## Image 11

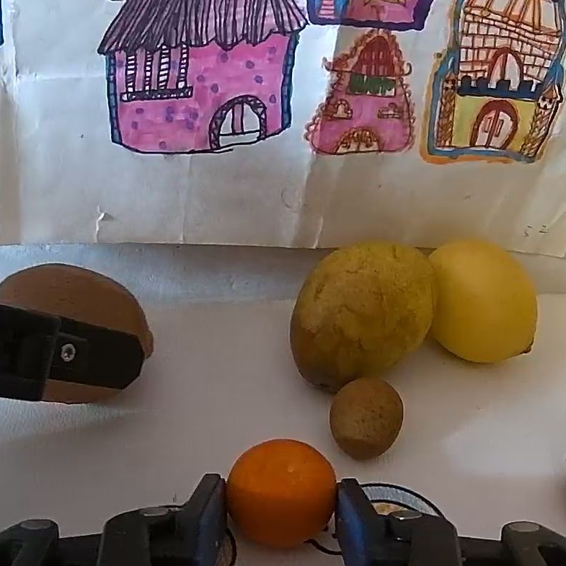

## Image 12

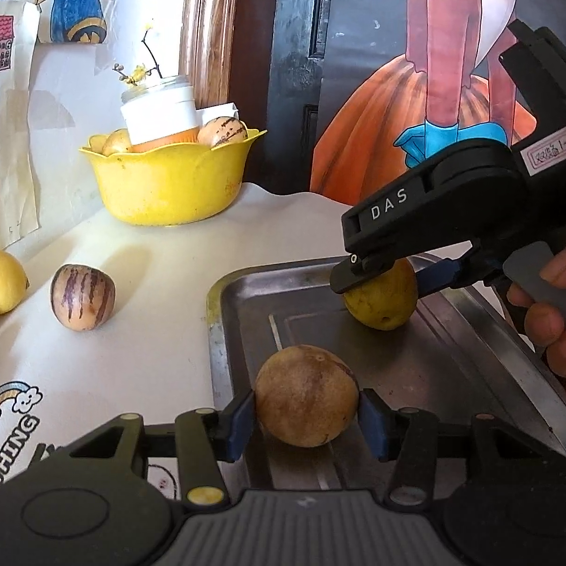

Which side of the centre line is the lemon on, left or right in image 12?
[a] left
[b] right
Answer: [b] right
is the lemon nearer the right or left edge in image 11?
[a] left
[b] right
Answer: [b] right
